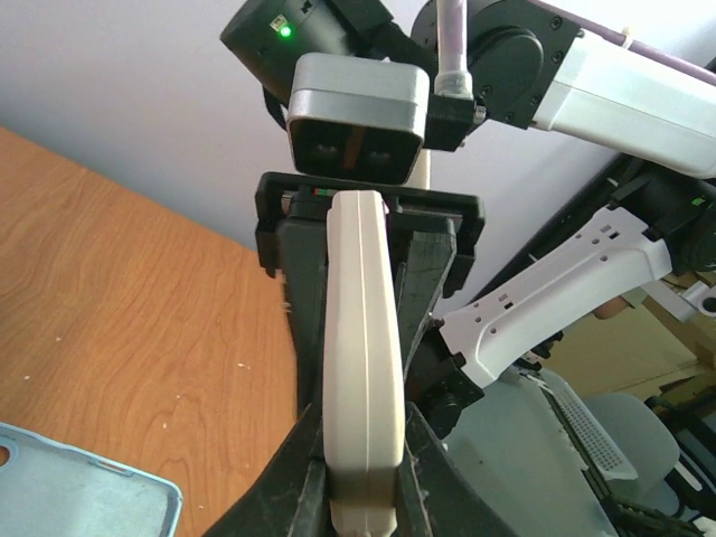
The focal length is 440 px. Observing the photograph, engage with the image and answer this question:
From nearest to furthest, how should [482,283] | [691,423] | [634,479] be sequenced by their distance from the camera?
[482,283]
[634,479]
[691,423]

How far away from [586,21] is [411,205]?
188 mm

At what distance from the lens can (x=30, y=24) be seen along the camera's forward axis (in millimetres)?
494

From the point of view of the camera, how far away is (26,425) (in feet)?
0.955

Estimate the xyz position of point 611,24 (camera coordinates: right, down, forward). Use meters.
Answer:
(0.339, -0.324, 0.570)

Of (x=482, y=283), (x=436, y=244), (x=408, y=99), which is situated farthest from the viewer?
(x=482, y=283)

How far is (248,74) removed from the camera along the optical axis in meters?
0.551

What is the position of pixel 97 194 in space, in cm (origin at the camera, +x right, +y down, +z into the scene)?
(-30.6, -9.0, 51.8)

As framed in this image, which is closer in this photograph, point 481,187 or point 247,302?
point 247,302

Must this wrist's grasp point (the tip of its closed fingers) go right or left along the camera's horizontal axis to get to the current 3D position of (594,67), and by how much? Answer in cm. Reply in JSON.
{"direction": "right", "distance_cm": 13.6}

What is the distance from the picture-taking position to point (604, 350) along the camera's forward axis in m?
2.811

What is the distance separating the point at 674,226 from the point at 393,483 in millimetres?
378

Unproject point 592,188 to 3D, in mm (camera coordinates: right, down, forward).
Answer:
(379, -129, 691)

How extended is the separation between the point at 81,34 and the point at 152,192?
0.666 ft

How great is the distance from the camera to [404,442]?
0.071 metres

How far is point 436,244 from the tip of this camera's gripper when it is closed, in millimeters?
97

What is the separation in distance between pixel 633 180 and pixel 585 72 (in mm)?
180

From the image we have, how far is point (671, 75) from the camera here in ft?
0.891

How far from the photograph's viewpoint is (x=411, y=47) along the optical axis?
0.213 meters

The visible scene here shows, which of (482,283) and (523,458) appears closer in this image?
(523,458)

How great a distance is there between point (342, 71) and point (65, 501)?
0.996ft

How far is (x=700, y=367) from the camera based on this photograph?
279.8 cm

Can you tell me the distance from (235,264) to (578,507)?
2.077 feet

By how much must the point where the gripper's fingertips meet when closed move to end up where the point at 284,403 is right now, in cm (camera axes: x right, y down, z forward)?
(-7.3, 10.3, 35.8)

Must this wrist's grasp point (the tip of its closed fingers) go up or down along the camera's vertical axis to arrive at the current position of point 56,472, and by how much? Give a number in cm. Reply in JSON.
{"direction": "down", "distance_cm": 9.6}

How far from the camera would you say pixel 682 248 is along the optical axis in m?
0.348

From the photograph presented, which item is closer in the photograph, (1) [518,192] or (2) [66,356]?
(2) [66,356]
